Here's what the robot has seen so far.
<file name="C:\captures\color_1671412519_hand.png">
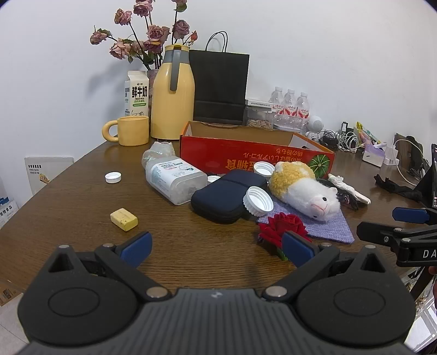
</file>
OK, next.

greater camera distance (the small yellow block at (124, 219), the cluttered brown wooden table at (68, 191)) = The cluttered brown wooden table
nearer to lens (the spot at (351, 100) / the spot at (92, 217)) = The spot at (92, 217)
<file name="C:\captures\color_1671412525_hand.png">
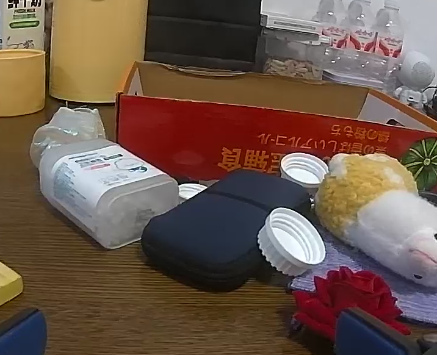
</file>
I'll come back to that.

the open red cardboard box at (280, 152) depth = 389 mm
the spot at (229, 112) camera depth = 369 mm
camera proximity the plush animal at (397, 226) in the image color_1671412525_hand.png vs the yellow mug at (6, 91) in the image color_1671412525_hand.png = The plush animal
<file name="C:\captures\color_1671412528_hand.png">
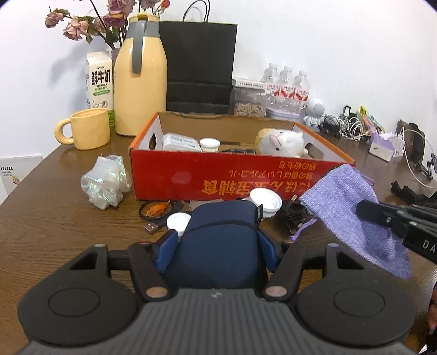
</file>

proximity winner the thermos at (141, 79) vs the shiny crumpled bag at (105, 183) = The shiny crumpled bag
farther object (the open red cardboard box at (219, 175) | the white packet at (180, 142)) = The white packet
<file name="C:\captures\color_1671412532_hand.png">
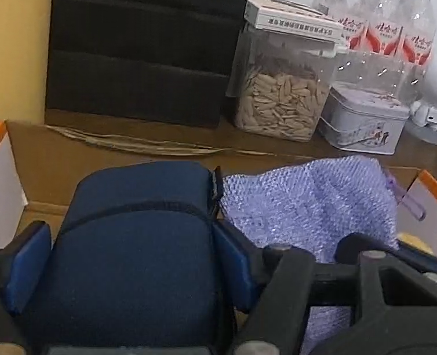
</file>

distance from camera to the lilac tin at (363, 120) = 507 mm
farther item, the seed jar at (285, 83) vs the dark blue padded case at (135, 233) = The seed jar
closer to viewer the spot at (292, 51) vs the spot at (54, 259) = The spot at (54, 259)
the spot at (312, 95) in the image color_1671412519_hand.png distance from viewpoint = 837 mm
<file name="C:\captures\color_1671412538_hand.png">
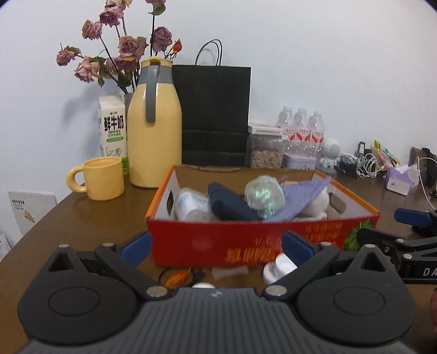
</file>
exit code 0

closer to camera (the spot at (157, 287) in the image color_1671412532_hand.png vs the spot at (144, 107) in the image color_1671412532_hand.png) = The spot at (157, 287) in the image color_1671412532_hand.png
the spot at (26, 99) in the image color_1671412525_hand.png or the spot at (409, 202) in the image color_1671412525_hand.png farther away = The spot at (26, 99) in the image color_1671412525_hand.png
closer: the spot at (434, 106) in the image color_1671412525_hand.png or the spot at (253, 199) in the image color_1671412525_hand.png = The spot at (253, 199) in the image color_1671412525_hand.png
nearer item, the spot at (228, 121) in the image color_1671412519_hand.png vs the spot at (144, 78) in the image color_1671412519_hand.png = The spot at (144, 78) in the image color_1671412519_hand.png
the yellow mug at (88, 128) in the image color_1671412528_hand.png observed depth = 366 mm
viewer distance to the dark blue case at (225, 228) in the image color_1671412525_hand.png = 272 mm
